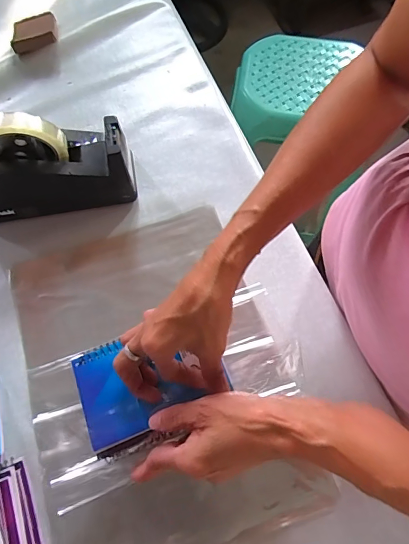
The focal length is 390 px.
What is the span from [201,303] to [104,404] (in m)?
0.143

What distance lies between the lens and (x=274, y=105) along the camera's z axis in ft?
2.823

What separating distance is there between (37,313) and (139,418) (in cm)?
17.9

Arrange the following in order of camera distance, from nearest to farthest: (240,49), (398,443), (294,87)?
(398,443) → (294,87) → (240,49)

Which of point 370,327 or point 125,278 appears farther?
point 125,278

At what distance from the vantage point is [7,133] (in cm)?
38.1

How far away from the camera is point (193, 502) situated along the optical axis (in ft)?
1.236

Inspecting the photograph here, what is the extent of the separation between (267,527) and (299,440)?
0.500 ft

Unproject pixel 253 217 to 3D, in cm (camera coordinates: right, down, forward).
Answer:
(3.6, -4.1, 29.4)

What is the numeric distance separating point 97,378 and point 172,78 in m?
0.447

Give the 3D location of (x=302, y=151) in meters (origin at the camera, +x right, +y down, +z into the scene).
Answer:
(0.076, -0.094, 0.302)

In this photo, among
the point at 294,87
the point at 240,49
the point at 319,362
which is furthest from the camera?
the point at 240,49

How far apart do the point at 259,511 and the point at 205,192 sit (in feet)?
1.130

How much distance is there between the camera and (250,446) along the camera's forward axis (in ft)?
0.939

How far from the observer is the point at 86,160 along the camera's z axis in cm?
42.9

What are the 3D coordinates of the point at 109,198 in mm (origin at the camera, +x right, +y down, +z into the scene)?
(-117, -91, 474)

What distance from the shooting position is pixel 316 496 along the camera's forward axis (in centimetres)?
37.7

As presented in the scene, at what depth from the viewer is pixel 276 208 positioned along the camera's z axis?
0.301m

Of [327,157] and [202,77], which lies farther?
[202,77]

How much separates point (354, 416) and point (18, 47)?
2.078 feet

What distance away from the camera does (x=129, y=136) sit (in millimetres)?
527

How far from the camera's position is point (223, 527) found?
371mm

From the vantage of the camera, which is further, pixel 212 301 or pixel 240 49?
pixel 240 49
